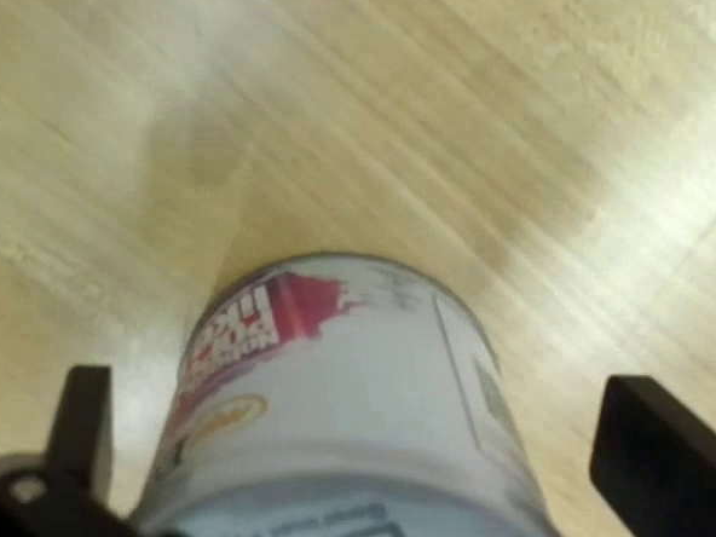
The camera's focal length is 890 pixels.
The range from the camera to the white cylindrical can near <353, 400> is 143mm.
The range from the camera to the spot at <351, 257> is 198mm.
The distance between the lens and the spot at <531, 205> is 197mm.
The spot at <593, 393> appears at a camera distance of 213mm.
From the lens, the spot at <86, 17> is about 182mm away.
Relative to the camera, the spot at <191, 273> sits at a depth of 201mm.
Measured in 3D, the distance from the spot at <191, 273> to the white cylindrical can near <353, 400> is 72mm.
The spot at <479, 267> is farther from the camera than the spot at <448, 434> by 61mm.
